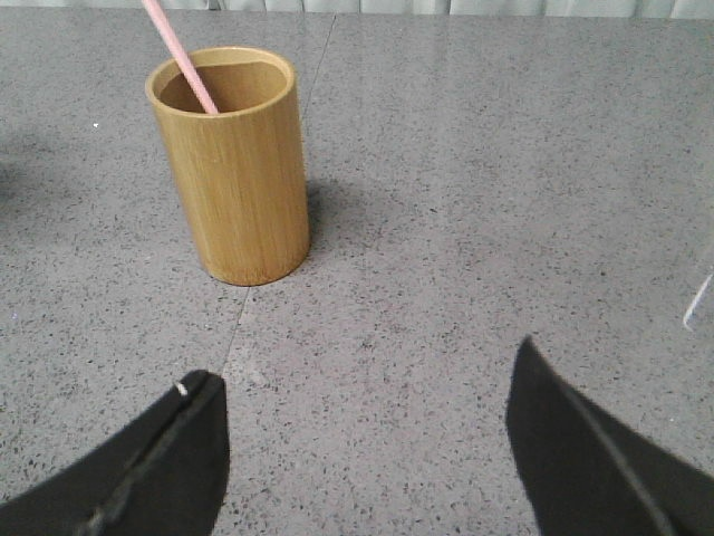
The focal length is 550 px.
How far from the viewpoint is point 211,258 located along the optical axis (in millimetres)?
357

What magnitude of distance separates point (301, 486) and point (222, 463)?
18.1cm

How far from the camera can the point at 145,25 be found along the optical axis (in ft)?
2.215

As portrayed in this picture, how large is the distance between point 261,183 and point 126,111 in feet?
0.982

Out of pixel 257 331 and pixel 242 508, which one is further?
pixel 257 331

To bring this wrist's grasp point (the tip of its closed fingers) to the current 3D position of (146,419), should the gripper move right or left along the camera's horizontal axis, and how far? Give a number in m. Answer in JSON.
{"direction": "left", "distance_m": 0.037}

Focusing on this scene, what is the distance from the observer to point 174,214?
425mm

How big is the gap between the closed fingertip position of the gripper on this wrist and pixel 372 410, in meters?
0.195

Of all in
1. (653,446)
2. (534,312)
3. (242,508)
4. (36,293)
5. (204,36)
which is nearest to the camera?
(653,446)

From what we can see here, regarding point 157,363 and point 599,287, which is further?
point 599,287

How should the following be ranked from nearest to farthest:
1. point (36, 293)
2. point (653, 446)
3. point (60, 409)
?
1. point (653, 446)
2. point (60, 409)
3. point (36, 293)

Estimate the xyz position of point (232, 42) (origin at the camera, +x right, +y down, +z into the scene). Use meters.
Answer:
(-0.139, -0.244, 0.636)

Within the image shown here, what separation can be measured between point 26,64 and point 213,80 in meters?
0.404

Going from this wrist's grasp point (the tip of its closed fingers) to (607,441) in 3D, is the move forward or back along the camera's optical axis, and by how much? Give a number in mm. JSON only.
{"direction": "back", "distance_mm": 36}

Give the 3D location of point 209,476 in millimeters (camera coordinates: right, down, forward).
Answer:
(-27, 41, 104)

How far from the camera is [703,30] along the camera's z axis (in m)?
0.623

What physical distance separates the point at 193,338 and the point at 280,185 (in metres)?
0.111

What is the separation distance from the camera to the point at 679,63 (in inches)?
22.54

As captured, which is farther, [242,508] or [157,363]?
[157,363]

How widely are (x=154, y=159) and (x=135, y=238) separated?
3.96 inches

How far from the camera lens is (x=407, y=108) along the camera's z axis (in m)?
0.525

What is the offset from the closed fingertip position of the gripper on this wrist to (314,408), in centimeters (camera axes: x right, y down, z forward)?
(-2.5, 5.3, 19.0)

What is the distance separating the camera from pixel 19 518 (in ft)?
0.214

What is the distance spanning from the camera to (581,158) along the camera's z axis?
462 mm

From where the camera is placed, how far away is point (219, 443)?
0.110 meters

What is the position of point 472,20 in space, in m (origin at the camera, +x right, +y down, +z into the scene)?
(0.142, -0.279, 0.659)

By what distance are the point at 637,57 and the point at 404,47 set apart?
0.805ft
